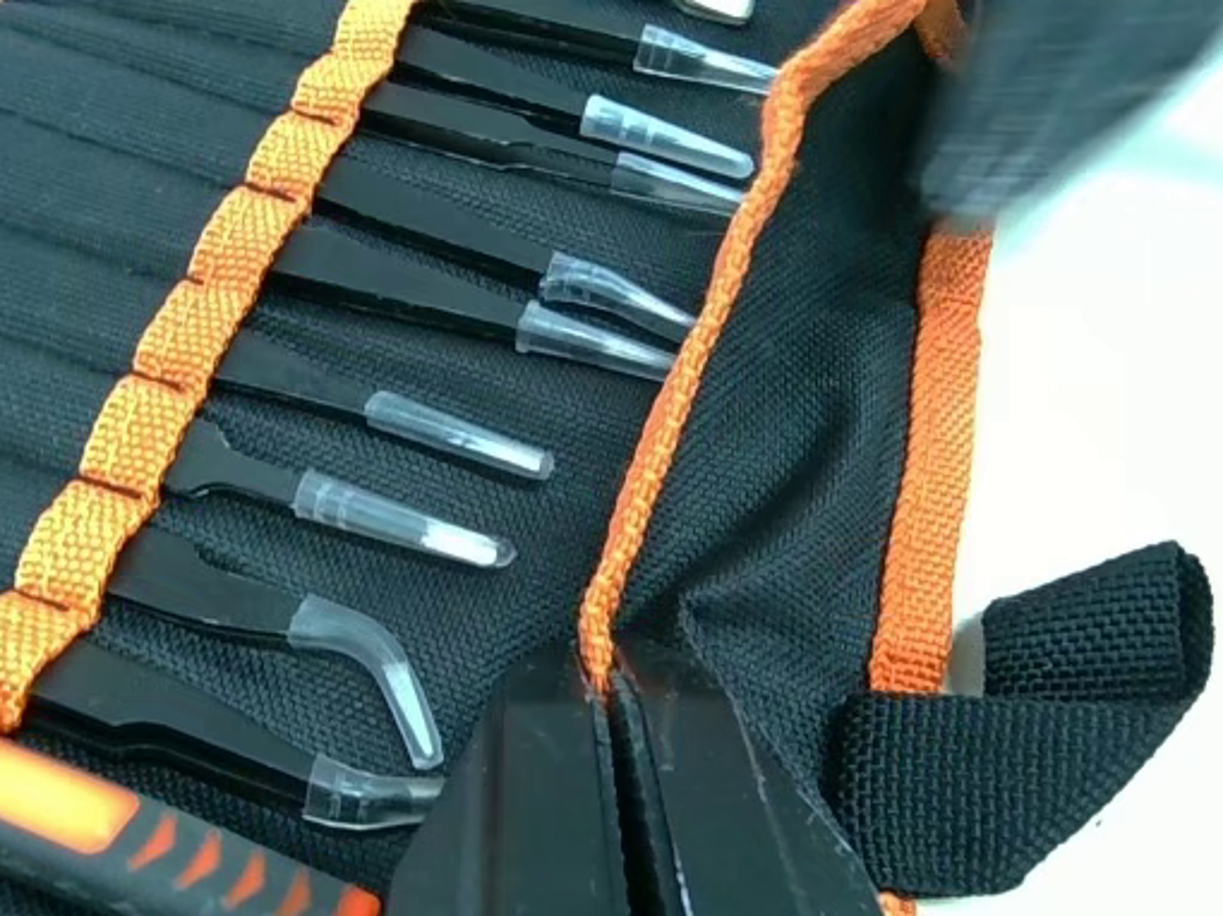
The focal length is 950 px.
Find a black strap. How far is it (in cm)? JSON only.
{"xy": [955, 790], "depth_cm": 9.3}
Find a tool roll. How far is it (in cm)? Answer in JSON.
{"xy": [92, 504], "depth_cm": 10.4}
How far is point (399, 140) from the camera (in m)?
0.138
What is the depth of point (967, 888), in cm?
9.4
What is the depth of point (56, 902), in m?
0.083
